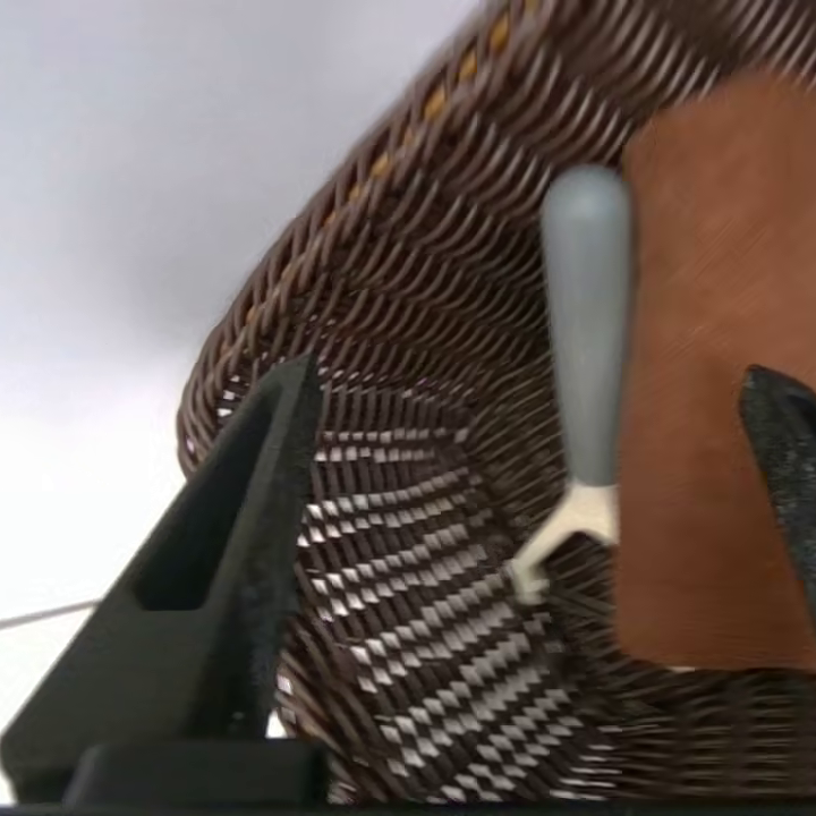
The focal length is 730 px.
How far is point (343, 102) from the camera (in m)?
0.193
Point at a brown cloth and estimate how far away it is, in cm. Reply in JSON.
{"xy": [791, 200], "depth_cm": 15.5}
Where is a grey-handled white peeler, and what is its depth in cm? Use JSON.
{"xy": [585, 205], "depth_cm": 18.7}
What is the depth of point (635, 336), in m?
0.181
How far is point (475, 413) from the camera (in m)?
0.284
